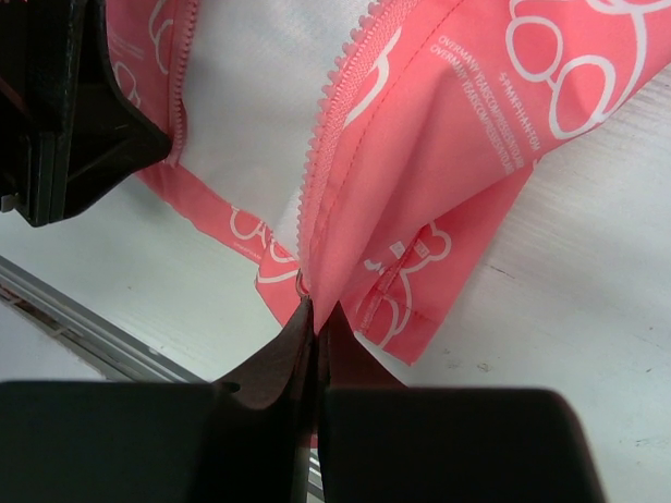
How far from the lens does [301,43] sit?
0.646 feet

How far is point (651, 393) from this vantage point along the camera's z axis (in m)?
0.19

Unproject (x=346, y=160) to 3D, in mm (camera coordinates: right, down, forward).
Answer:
(4, -28, 133)

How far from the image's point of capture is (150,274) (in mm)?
277

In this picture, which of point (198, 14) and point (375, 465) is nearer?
point (375, 465)

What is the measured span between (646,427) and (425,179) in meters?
0.17

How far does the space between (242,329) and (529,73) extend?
8.02 inches

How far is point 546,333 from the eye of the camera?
0.652 ft

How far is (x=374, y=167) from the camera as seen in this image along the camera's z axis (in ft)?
0.43

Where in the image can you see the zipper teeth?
[320, 121]

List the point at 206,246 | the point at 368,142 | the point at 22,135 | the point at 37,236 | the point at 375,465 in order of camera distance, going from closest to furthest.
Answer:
the point at 375,465 → the point at 368,142 → the point at 22,135 → the point at 206,246 → the point at 37,236

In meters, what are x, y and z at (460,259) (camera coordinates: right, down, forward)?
(0.057, 0.004, 0.193)

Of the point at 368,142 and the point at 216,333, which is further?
the point at 216,333

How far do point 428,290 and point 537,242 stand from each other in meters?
0.05

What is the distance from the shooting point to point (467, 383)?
21.9 centimetres

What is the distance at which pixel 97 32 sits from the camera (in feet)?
0.47

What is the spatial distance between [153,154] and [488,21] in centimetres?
16.8

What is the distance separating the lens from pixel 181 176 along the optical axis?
0.24 m
